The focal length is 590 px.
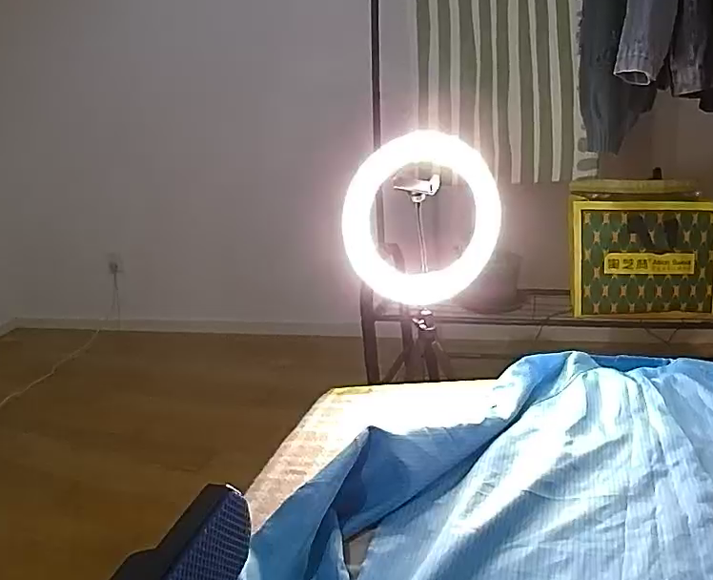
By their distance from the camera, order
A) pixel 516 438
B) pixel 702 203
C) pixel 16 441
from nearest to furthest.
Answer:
pixel 516 438 < pixel 702 203 < pixel 16 441

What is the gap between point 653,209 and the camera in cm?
110.4

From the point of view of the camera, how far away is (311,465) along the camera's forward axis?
0.69 meters

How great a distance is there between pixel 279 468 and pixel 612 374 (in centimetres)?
45.6

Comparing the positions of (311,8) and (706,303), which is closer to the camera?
(706,303)

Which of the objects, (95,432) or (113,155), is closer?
(95,432)

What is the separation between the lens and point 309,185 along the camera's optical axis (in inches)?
69.55

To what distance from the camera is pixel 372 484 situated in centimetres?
57.2

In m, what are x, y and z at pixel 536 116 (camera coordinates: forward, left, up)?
(1.190, -0.377, 0.383)

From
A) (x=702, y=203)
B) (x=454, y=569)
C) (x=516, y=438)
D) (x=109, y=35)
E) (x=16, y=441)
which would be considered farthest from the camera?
(x=109, y=35)

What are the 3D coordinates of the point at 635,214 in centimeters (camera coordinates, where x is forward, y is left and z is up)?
(111.8, -57.7, 16.8)

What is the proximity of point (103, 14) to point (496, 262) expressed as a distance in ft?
5.54

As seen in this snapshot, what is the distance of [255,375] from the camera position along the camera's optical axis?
1.68 m

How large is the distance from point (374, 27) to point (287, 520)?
1111 mm

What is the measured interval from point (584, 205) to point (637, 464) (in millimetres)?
734

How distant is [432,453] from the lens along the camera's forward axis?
605 millimetres

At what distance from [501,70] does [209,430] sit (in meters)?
1.09

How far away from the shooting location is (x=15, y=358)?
206.2cm

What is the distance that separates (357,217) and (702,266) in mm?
783

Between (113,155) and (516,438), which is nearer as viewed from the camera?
(516,438)

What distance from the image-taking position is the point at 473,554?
1.542 ft

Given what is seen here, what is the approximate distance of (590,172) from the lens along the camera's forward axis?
1.20 meters

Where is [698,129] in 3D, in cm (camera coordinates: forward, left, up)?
(136.2, -91.1, 46.4)
